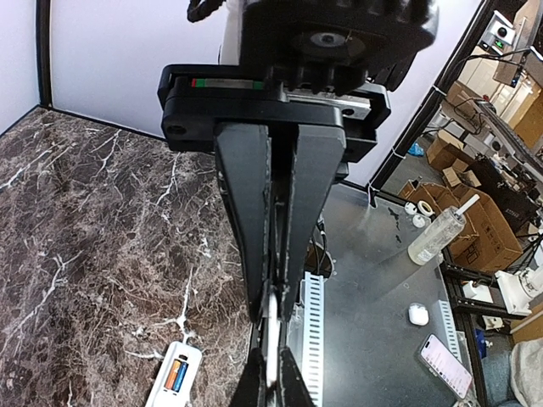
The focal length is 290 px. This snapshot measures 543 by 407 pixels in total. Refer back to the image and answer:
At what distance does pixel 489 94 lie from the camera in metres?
3.364

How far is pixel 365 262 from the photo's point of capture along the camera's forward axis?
24.20 inches

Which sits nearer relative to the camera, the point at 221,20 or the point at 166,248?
the point at 166,248

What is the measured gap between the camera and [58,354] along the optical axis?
0.989 feet

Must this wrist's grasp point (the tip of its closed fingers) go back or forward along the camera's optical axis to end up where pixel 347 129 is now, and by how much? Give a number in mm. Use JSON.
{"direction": "forward", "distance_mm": 38}

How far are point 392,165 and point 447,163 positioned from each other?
3.136m

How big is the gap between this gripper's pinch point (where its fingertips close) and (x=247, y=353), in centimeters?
36.0

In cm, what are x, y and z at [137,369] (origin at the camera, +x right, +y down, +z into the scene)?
(-17.7, 23.0, 33.6)

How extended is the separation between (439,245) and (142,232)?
65.4 cm

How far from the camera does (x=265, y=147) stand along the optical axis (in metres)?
0.105

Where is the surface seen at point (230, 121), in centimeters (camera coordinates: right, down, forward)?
(-1.3, -3.1, 10.5)

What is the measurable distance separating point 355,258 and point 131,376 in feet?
1.634

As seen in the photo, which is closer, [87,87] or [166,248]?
[166,248]

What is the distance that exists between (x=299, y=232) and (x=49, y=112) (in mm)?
836

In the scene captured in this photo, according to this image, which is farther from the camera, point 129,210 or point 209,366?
point 129,210

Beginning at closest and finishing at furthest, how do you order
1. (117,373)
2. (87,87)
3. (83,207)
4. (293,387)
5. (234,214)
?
(293,387), (234,214), (117,373), (83,207), (87,87)

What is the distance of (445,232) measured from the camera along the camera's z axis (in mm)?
585

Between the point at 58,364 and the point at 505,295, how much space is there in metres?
1.075

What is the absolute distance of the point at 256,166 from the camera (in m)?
0.105

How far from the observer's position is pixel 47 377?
0.893 ft

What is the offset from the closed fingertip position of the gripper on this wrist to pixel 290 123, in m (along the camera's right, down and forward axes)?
(0.007, -0.085, 0.014)

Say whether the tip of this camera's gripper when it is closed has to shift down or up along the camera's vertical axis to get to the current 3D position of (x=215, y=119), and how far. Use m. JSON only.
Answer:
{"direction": "up", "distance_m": 0.086}

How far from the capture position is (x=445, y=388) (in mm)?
434

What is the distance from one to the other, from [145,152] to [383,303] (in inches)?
24.75

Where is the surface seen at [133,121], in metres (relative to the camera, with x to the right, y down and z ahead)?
(-0.365, -0.232, 0.735)

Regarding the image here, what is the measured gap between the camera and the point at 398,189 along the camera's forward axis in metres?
2.499

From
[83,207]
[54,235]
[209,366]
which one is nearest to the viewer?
[209,366]
